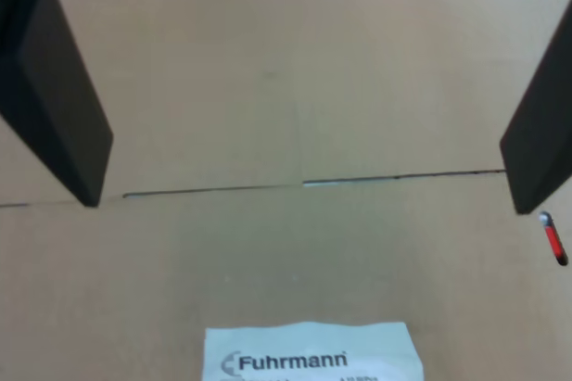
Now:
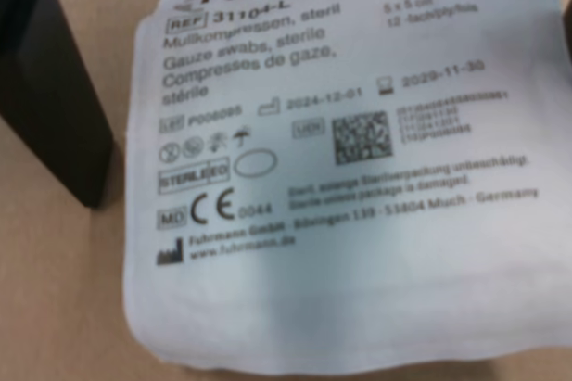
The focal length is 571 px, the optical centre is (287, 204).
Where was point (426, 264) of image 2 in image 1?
out of view
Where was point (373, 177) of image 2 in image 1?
out of view
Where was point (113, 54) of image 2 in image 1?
[178, 368]
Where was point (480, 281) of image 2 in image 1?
out of view
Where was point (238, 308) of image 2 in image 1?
out of view
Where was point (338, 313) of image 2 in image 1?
out of view
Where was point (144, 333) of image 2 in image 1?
out of view
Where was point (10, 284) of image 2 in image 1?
out of view
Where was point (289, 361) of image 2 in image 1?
out of view
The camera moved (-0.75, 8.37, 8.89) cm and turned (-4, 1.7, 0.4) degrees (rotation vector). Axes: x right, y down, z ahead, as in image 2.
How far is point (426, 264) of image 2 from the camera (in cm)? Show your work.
Match in image 1: out of view, so can't triangulate
Estimated depth ≈ 8.3 cm
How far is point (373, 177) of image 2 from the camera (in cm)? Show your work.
Match in image 1: out of view, so can't triangulate
Estimated depth ≈ 8.9 cm
